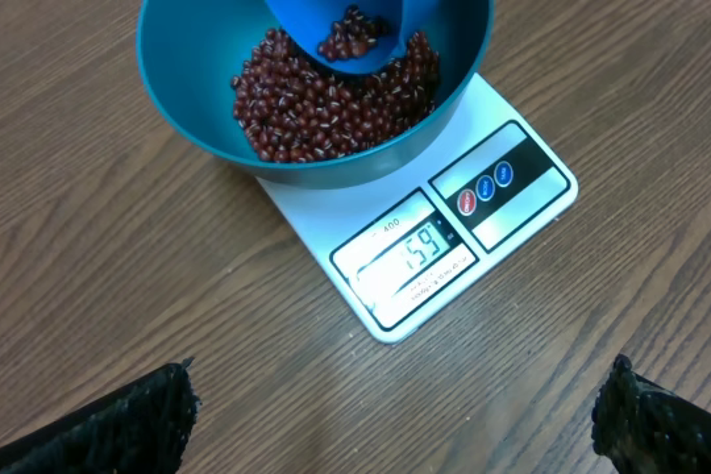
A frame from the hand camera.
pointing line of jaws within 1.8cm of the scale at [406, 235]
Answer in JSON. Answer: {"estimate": false}
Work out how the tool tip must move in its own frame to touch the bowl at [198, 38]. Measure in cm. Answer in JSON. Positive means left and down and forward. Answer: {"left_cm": 11.2, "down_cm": -6.8, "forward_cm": 18.6}
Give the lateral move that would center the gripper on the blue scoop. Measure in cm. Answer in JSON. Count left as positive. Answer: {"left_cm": 5.3}
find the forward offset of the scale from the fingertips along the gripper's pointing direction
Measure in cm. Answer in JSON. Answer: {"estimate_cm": 15.3}
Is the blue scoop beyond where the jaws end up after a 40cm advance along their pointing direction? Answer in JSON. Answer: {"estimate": false}
